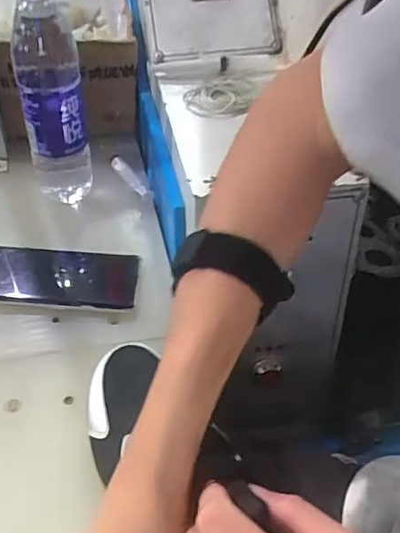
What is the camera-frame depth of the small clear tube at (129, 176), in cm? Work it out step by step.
Edge pixels: (111, 157), (146, 195)
True span parallel to the image plane ~ 6.2 cm
Apparent span = sqrt((146 - 111)**2 + (195 - 157)**2) = 52 px
Focal length ~ 530 px
Distance = focal length * true span / apparent span = 530 * 6.2 / 52 = 63.2 cm
